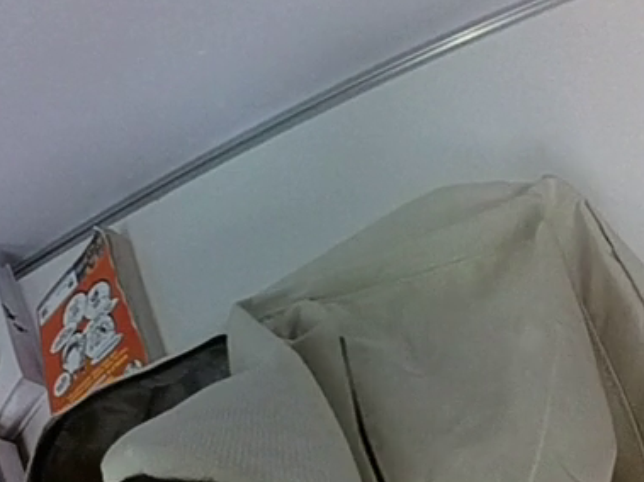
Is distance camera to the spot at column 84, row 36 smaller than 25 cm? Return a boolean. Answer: false
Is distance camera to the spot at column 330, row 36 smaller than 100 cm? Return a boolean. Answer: true
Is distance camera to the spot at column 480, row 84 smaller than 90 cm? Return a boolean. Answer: true
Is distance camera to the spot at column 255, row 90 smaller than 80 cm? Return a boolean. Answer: true
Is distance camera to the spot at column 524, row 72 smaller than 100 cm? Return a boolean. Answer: true
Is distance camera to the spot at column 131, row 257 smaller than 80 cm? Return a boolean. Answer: true
